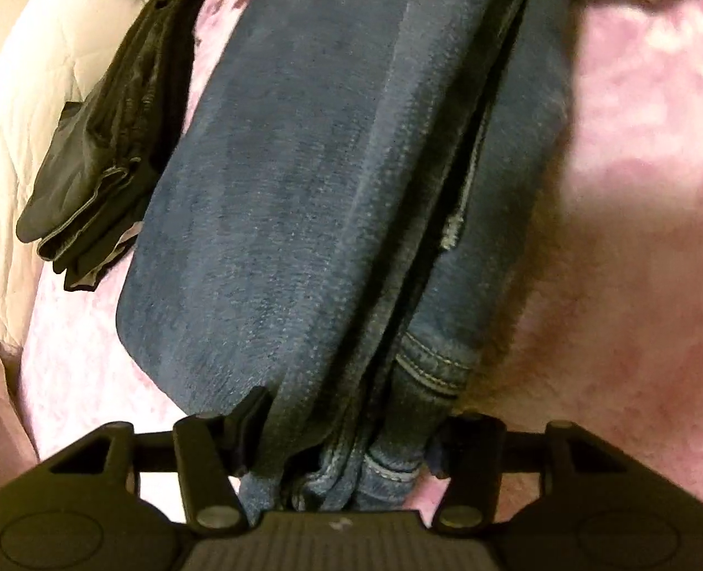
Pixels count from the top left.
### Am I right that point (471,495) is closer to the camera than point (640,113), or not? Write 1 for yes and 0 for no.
1

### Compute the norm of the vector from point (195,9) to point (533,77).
0.448 metres

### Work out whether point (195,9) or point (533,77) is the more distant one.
point (195,9)

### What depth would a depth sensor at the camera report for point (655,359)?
0.102 metres

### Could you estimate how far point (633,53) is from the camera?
0.122 metres

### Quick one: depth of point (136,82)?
0.326 metres

